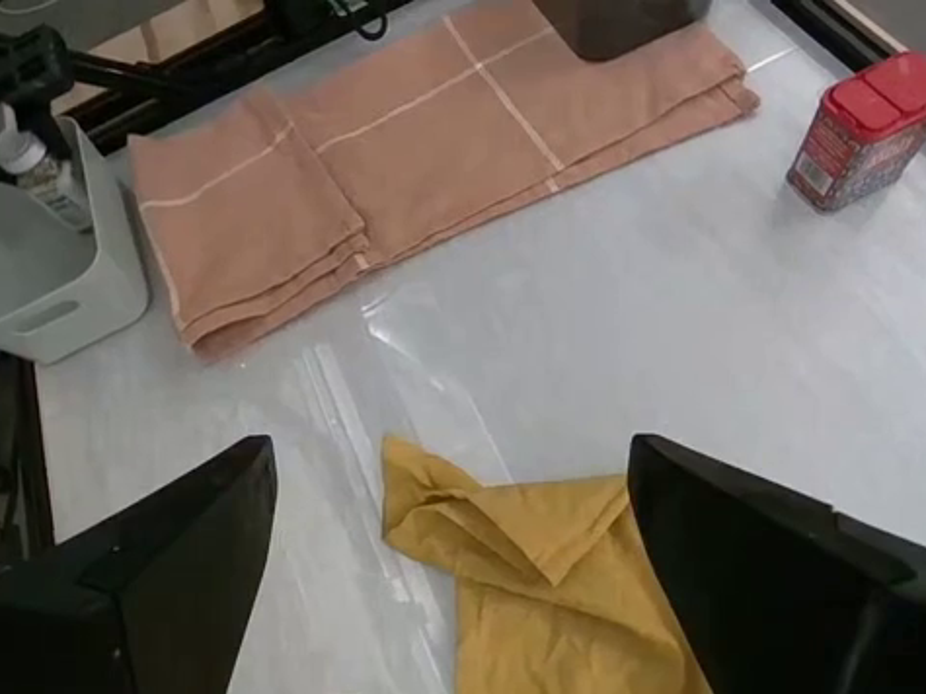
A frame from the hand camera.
Which ways, and how much each, should the gripper shift so its fingertips land on the yellow cloth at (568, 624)? Reply in plain English.

Measured from the fingertips in the gripper frame, the yellow cloth lies 0.090 meters right, 0.229 meters down and 0.201 meters forward.

Which ways, and how much each, should the gripper shift so its fingertips land on the red-lidded spice jar? Reply in plain English.

Measured from the fingertips in the gripper frame, the red-lidded spice jar lies 0.281 meters right, 0.058 meters up and 0.313 meters forward.

